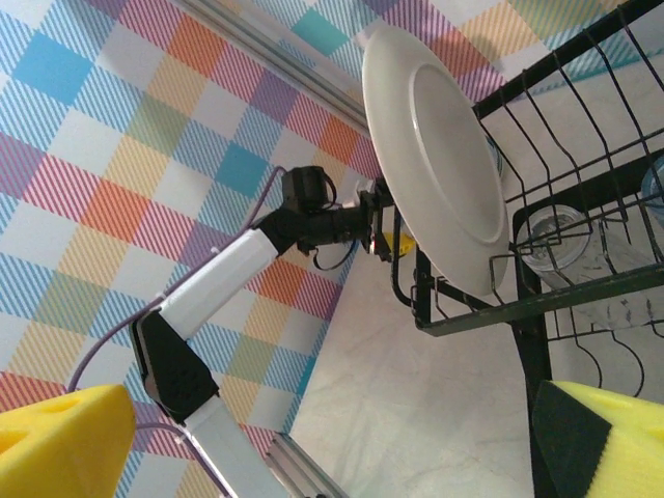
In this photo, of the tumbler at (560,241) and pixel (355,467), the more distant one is pixel (355,467).
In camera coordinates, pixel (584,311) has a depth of 17.4 inches.
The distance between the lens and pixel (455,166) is 10.6 inches.
